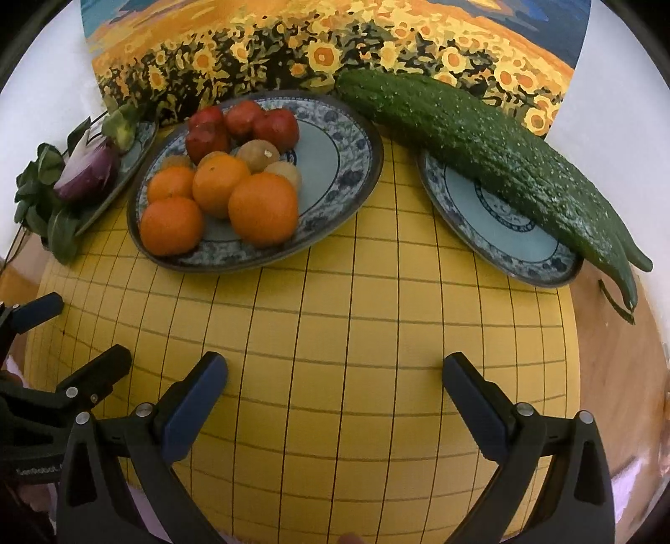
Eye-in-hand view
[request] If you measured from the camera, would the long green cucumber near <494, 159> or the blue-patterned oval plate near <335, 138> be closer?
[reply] The long green cucumber
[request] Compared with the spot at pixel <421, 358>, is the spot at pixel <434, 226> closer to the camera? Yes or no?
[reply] No
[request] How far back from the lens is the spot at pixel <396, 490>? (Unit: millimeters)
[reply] 87 millimetres
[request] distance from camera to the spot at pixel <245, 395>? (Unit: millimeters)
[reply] 105 millimetres
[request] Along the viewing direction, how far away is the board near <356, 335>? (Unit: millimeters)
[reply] 118 millimetres
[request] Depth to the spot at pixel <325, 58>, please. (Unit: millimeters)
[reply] 151 millimetres
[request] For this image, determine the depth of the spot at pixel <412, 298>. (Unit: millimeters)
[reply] 125 millimetres
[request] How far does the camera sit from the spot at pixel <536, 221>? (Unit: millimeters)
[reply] 128 millimetres
